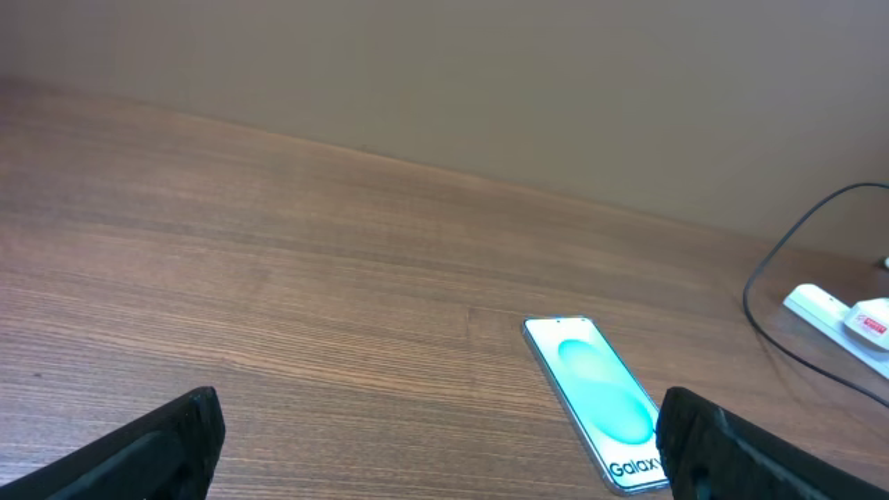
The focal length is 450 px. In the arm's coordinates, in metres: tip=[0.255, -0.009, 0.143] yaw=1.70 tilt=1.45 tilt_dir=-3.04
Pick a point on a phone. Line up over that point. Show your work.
Phone: pixel (606, 402)
Spot straight below the gripper: below the image
Error right in the image ≈ 0.156 m
Error up in the image ≈ 0.147 m
Image right, in the arm's axes = (cos(yaw), sin(yaw)) = (cos(1.70), sin(1.70)) = (-0.129, 0.992)
Image up, in the arm's axes = (-sin(yaw), cos(yaw)) = (-0.992, -0.129)
Move = error right × image right + error up × image up = 0.156 × (-0.129, 0.992) + 0.147 × (-0.992, -0.129) = (-0.166, 0.136) m
Target = tip + move = (0.255, -0.009) + (-0.166, 0.136) = (0.089, 0.127) m
Length of the move = √((-0.166)² + 0.136²) = 0.215 m
Lined up before the move (within 0.02 m)? 0.215 ≥ 0.02, so no
